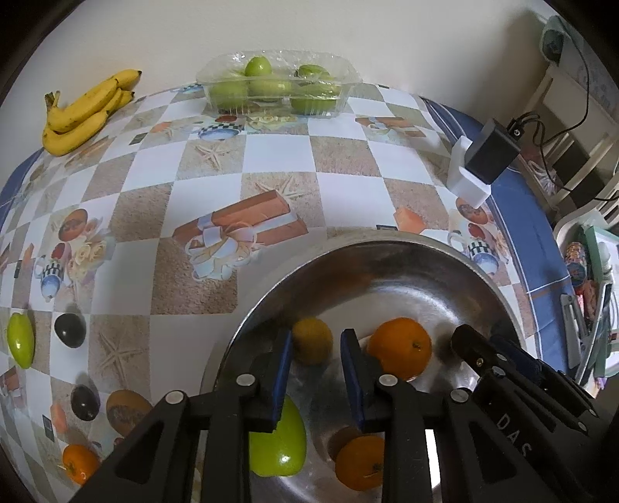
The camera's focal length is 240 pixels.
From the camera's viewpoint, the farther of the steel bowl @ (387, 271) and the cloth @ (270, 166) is the cloth.
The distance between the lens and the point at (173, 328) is 0.138 m.
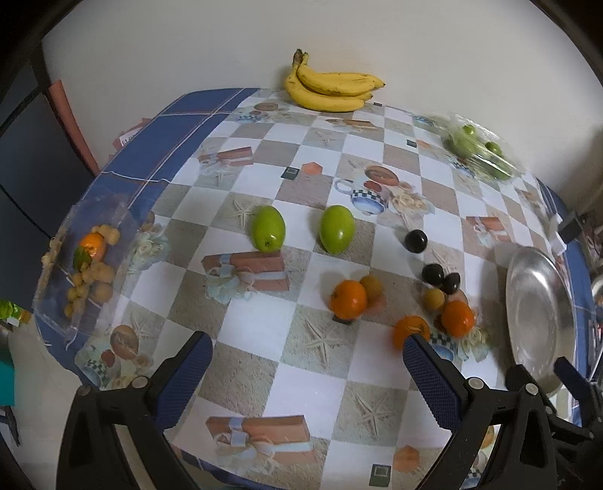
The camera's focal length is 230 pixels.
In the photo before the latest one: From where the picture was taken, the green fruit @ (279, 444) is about 0.095 m away.
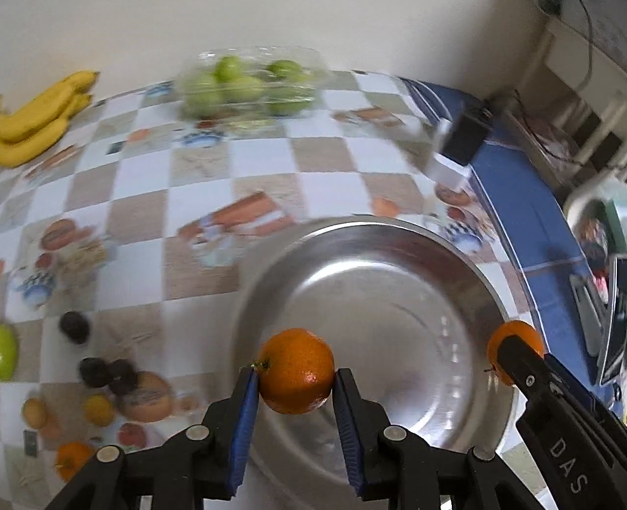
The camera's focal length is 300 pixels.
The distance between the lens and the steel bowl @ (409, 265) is 0.260 m.
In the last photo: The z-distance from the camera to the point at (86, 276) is 0.221 m.
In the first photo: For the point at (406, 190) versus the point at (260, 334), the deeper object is the point at (406, 190).
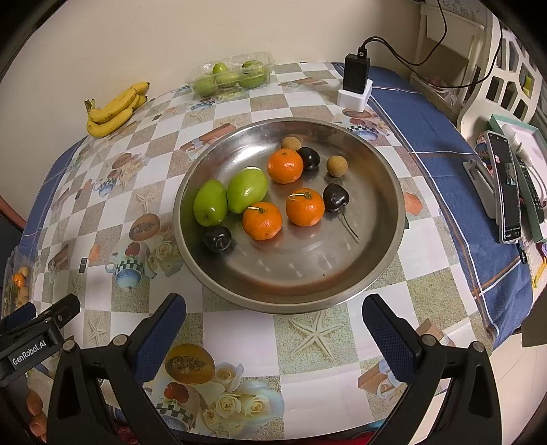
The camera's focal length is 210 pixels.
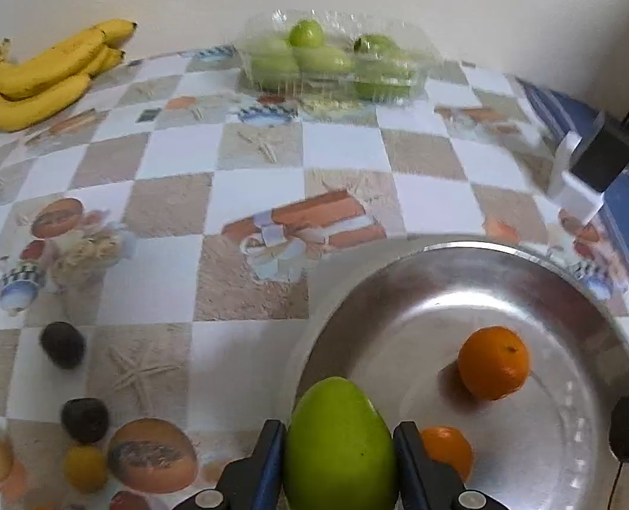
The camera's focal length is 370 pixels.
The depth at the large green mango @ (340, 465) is 0.087 m.
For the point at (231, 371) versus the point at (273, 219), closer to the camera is the point at (231, 371).
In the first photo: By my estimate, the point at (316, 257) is 0.136 m from the camera.
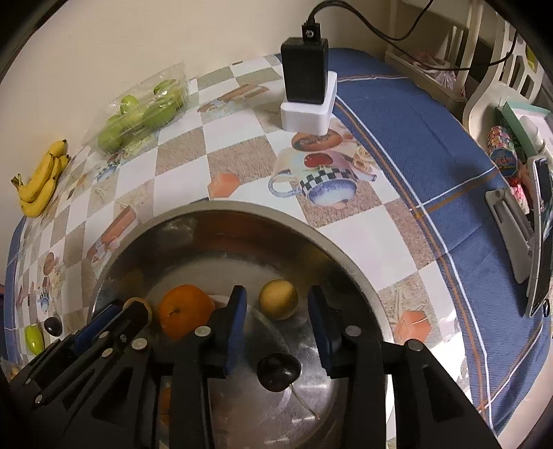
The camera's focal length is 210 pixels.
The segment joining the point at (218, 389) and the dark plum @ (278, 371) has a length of 0.057 m.
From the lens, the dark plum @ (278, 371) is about 0.107 m away.
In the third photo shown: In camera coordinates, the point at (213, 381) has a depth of 0.197 m.
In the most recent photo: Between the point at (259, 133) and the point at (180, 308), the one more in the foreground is the point at (180, 308).
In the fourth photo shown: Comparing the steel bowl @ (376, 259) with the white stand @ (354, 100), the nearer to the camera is the steel bowl.
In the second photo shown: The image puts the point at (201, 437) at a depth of 0.163 m.
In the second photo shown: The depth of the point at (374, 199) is 0.294 m.
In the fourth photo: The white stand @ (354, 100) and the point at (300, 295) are 0.323 m apart.
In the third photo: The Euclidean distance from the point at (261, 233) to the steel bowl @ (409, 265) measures 0.135 m.
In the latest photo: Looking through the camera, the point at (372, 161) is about 0.179 m away.
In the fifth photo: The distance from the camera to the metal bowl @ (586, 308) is 0.191 m.
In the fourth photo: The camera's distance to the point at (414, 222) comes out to 0.198 m.
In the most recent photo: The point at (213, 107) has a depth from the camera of 0.247 m.
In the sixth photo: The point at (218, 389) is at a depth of 0.123 m.
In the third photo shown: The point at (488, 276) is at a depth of 0.277 m.
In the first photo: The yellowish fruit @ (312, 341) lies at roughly 0.129 m from the camera.
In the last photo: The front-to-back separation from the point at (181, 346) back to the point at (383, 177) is 0.103 m.
